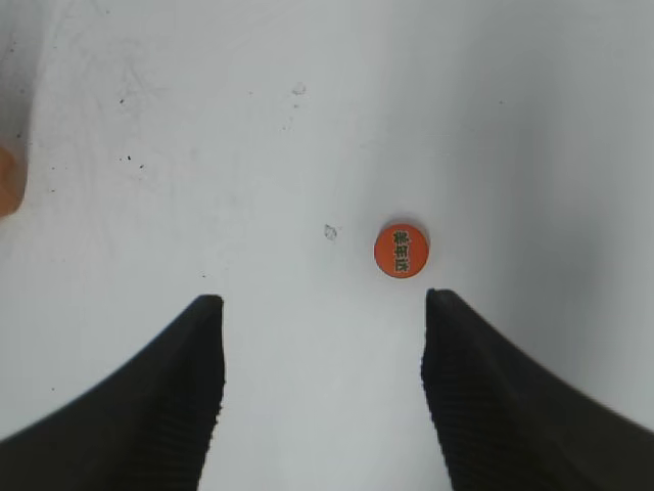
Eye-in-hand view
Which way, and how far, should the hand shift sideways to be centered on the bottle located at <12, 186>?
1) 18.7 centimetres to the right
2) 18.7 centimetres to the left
2
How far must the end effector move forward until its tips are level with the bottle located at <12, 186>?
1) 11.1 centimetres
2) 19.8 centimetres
2
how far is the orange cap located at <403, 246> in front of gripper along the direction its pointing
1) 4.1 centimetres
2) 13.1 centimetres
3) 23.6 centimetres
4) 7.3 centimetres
2
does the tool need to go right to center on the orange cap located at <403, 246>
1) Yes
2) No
1
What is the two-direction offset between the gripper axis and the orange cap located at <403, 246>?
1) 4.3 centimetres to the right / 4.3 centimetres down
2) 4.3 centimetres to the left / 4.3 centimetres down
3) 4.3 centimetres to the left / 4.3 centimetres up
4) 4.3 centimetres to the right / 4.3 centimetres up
1
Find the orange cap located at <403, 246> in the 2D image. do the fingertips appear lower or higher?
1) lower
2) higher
1
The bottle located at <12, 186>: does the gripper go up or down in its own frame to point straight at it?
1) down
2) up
1
